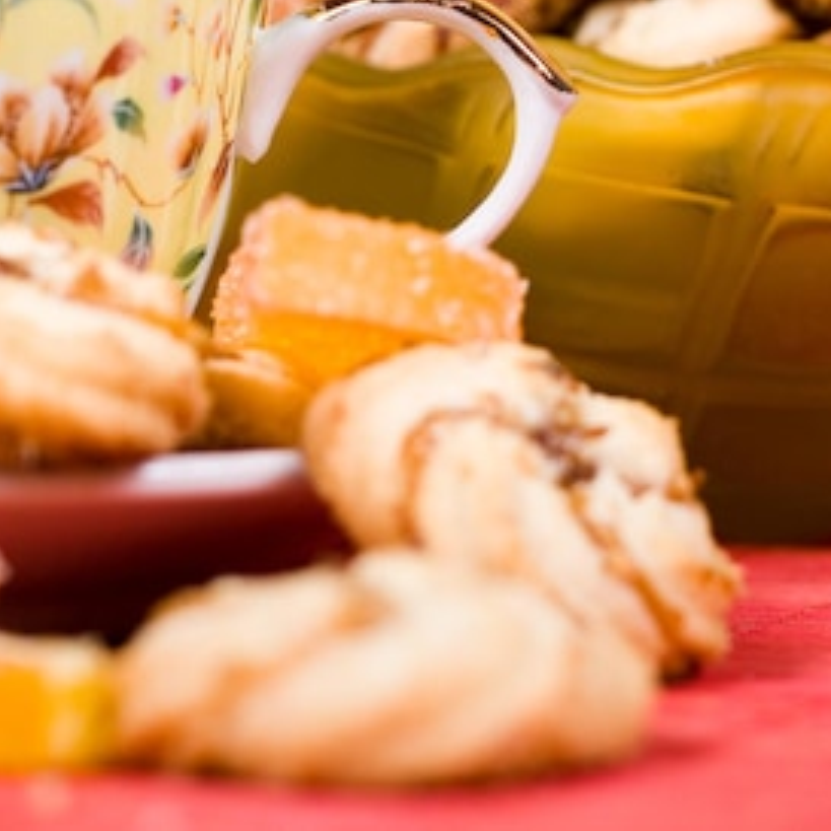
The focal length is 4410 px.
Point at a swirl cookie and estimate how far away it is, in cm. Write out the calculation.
Pixel: (378, 680)
Endpoints: (117, 674), (652, 680)
Span in the image = sqrt((652 - 117)^2 + (680 - 674)^2) = 535 px
Actual span: about 4.1 cm
Distance = focal length * actual span / span in the image = 4410 * 4.1 / 535 = 33.8 cm
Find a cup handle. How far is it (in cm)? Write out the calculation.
Pixel: (442, 13)
Endpoints: (257, 41), (561, 120)
Span in the image = sqrt((561 - 257)^2 + (120 - 41)^2) = 314 px
Actual span: about 3.3 cm
Distance = focal length * actual span / span in the image = 4410 * 3.3 / 314 = 46.3 cm
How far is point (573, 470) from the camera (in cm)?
39.0
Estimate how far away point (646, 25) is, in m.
0.550
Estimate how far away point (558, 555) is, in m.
0.380
